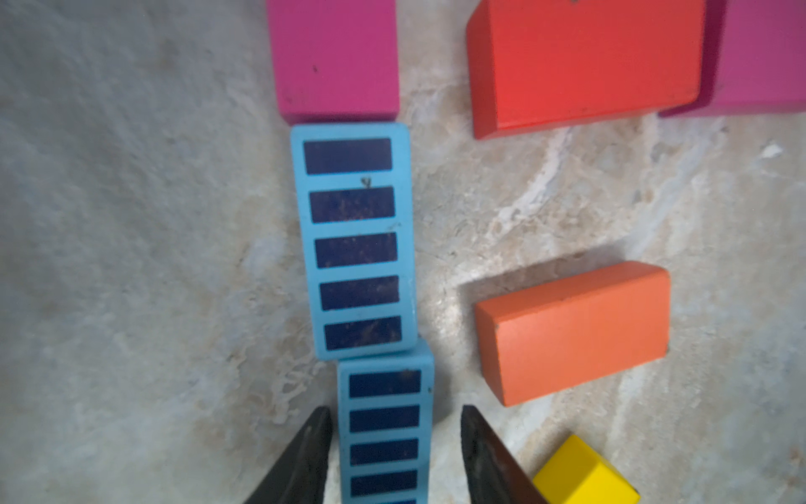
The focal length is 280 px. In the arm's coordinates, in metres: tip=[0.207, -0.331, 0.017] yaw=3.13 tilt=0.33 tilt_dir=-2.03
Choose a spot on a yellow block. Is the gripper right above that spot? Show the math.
Yellow block: pixel (577, 478)
Where the gripper would land: (397, 416)
Offset right in the image: about 0.066 m
Offset up in the image: about -0.027 m
Image right, in the arm's axes = (cos(yaw), sin(yaw)) = (cos(3.13), sin(3.13)) = (-1.000, 0.012)
Image up, in the arm's axes = (-sin(yaw), cos(yaw)) = (-0.012, -1.000)
Move = offset right * image right + offset up * image up = 0.066 * (-1.000, 0.012) + (-0.027) * (-0.012, -1.000) = (-0.066, 0.028) m
New position = tip + move = (0.207, -0.331) + (-0.066, 0.028) = (0.141, -0.303) m
Length of the move = sqrt((-0.066)^2 + 0.028^2) = 0.072 m
Lined up (within 0.02 m)? 0.072 >= 0.02, so no
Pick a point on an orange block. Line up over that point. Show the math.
Orange block: pixel (563, 333)
Where the gripper would land: (397, 416)
Offset right in the image: about 0.051 m
Offset up in the image: about 0.030 m
Image right, in the arm's axes = (cos(yaw), sin(yaw)) = (cos(3.13), sin(3.13)) = (-1.000, 0.012)
Image up, in the arm's axes = (-sin(yaw), cos(yaw)) = (-0.012, -1.000)
Move = offset right * image right + offset up * image up = 0.051 * (-1.000, 0.012) + 0.030 * (-0.012, -1.000) = (-0.051, -0.029) m
New position = tip + move = (0.207, -0.331) + (-0.051, -0.029) = (0.156, -0.360) m
Length of the move = sqrt((-0.051)^2 + (-0.029)^2) = 0.059 m
Lined up to begin with (within 0.02 m)? 0.059 >= 0.02, so no
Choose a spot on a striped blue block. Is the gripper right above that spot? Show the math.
Striped blue block: pixel (351, 160)
Where the gripper would land: (397, 416)
Offset right in the image: about -0.013 m
Offset up in the image: about 0.076 m
Image right, in the arm's axes = (cos(yaw), sin(yaw)) = (cos(3.13), sin(3.13)) = (-1.000, 0.012)
Image up, in the arm's axes = (-sin(yaw), cos(yaw)) = (-0.012, -1.000)
Move = offset right * image right + offset up * image up = -0.013 * (-1.000, 0.012) + 0.076 * (-0.012, -1.000) = (0.012, -0.076) m
New position = tip + move = (0.207, -0.331) + (0.012, -0.076) = (0.219, -0.407) m
Length of the move = sqrt(0.012^2 + (-0.076)^2) = 0.077 m
Lined up (within 0.02 m)? 0.077 >= 0.02, so no
